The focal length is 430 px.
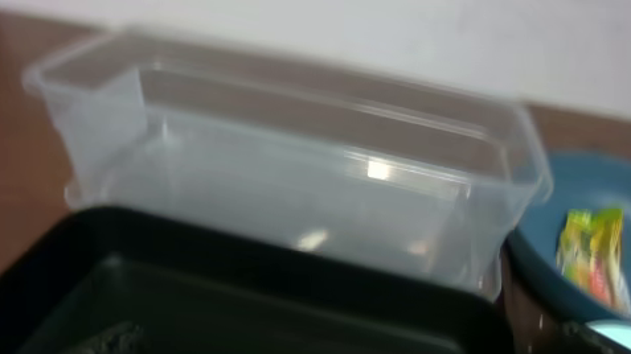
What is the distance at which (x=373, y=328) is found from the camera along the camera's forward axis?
264mm

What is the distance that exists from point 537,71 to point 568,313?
38.6cm

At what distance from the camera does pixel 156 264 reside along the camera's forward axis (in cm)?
29.0

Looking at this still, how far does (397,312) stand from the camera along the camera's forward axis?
0.861 feet

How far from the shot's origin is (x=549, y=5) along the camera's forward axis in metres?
0.500

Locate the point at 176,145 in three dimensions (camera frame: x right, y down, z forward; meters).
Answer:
(-0.085, -0.019, 0.271)

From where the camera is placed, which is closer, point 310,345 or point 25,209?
point 310,345

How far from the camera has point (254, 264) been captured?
10.60 inches

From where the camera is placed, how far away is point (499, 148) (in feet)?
1.065

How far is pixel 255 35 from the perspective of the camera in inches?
23.18

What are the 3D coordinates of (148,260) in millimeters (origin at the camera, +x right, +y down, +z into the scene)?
(-110, 56, 290)

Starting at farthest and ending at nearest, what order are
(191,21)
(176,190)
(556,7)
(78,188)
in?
(191,21), (556,7), (78,188), (176,190)

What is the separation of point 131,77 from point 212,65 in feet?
0.235

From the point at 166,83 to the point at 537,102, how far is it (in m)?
0.469

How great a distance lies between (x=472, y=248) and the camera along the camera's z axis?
0.264 meters

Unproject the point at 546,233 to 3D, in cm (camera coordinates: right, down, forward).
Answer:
(19.1, 4.6, 33.9)

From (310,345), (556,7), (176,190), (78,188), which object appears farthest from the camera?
(556,7)

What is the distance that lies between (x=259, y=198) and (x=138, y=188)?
0.293 ft

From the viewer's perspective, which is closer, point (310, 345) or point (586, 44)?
point (310, 345)

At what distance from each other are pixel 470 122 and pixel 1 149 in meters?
0.410

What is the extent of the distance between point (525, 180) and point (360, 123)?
18.8 cm

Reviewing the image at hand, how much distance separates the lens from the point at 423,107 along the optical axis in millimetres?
401

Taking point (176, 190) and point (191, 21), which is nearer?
point (176, 190)
